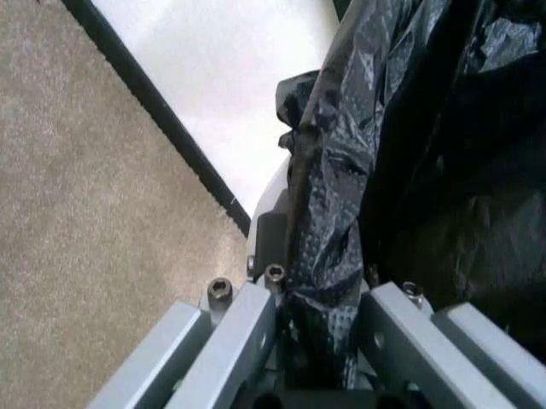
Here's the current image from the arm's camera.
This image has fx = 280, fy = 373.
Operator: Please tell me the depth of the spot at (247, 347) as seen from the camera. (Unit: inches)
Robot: 2.8 in
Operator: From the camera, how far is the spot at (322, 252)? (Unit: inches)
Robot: 3.3 in
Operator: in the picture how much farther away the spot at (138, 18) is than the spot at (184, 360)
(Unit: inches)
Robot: 14.4 in
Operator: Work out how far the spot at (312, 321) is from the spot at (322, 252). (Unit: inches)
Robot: 0.6 in
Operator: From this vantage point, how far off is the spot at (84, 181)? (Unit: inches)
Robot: 18.0 in
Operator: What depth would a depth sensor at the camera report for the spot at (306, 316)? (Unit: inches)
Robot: 3.2 in
